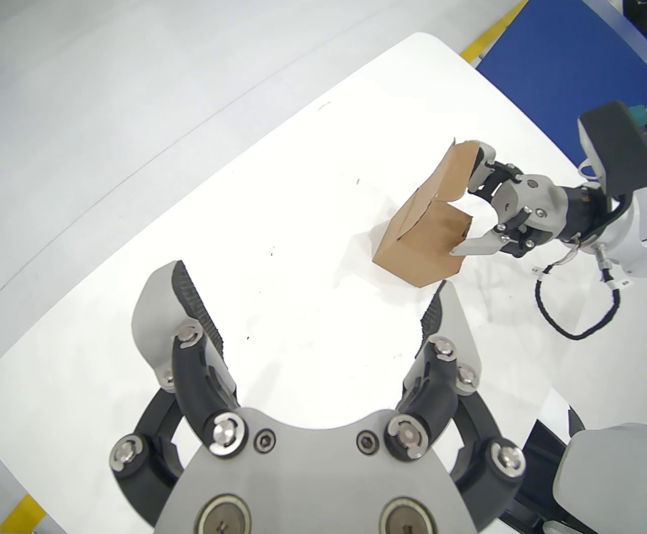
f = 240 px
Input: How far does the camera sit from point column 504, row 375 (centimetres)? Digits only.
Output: 34.8
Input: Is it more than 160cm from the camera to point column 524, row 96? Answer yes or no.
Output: no
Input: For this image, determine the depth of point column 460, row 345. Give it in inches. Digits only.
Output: 3.5
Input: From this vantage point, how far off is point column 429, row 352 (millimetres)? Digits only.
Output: 85
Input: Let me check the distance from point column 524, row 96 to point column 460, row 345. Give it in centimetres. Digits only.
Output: 113.4
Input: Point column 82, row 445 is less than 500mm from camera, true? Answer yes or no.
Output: yes
